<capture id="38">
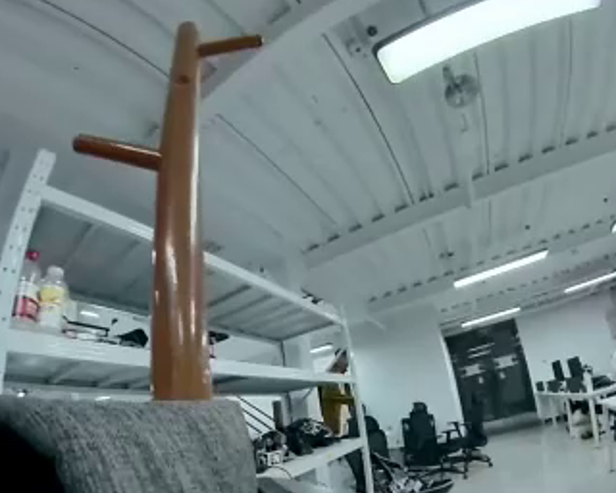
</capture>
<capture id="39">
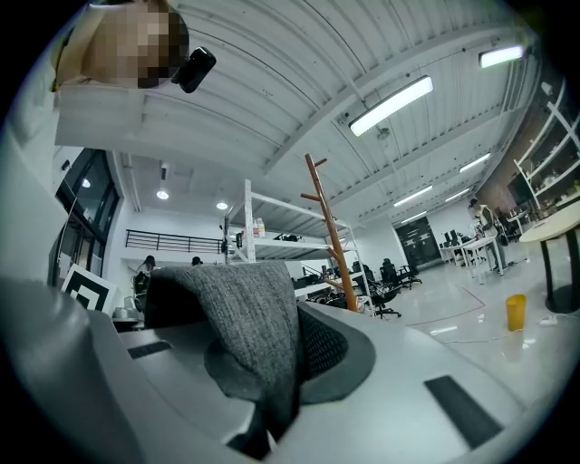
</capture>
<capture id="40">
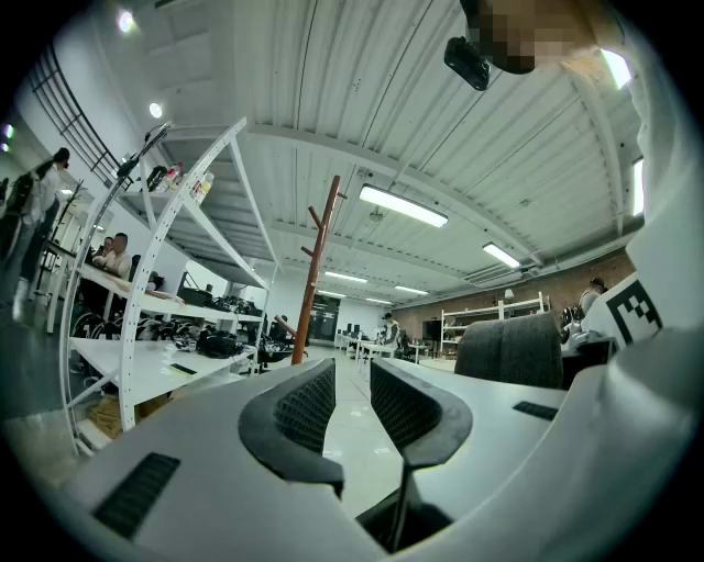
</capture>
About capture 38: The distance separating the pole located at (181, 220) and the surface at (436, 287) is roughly 4.48 m.
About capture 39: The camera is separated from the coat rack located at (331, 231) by 0.54 m.
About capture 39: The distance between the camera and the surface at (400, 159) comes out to 2.20 m.
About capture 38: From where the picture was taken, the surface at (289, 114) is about 1.84 m away.
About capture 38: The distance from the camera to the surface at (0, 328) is 0.37 m.
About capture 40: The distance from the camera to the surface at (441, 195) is 1.77 m.
